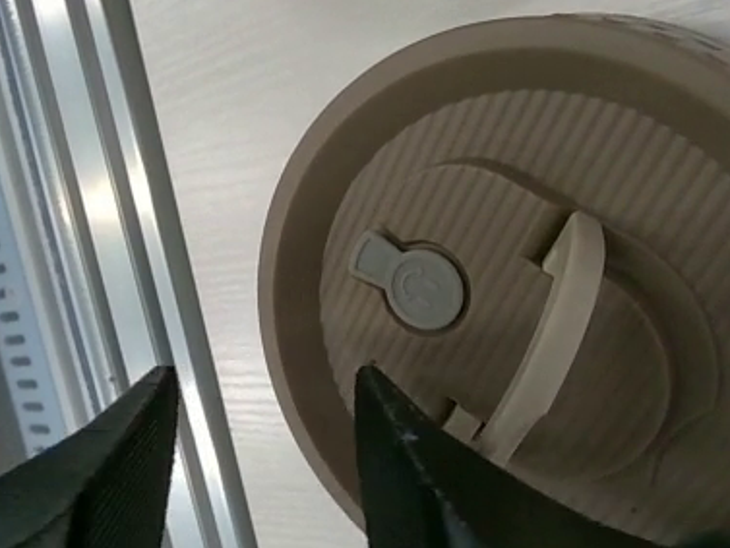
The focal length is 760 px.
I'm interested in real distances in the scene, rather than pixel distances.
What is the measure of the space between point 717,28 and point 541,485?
4.03 inches

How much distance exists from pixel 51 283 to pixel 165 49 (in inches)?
4.86

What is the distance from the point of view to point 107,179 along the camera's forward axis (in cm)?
28.0

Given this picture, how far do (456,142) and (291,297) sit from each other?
0.050 metres

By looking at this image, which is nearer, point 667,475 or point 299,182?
point 667,475

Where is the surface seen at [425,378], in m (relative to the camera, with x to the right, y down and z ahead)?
(0.012, 0.021, 0.153)

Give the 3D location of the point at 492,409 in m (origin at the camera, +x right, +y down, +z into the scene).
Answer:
(0.024, 0.026, 0.147)

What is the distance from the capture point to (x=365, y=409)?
0.147 m

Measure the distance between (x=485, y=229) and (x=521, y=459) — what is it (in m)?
0.044

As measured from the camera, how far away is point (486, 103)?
0.456ft

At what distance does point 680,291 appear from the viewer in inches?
5.07

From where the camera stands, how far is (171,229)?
27.2 centimetres

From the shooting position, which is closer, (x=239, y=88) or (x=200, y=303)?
(x=239, y=88)

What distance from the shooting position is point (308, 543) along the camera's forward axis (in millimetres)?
266

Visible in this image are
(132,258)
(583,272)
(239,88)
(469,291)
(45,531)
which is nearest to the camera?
(45,531)

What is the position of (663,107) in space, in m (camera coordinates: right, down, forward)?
(0.046, -0.026, 0.124)

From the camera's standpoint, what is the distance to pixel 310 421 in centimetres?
17.1

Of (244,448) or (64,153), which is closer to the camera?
(244,448)

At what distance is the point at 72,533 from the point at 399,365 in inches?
3.46

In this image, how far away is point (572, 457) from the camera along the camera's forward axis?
142 mm

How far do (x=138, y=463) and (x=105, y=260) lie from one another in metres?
0.196

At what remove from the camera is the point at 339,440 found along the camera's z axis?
6.67 inches

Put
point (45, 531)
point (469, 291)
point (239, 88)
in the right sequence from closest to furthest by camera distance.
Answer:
point (45, 531) < point (469, 291) < point (239, 88)
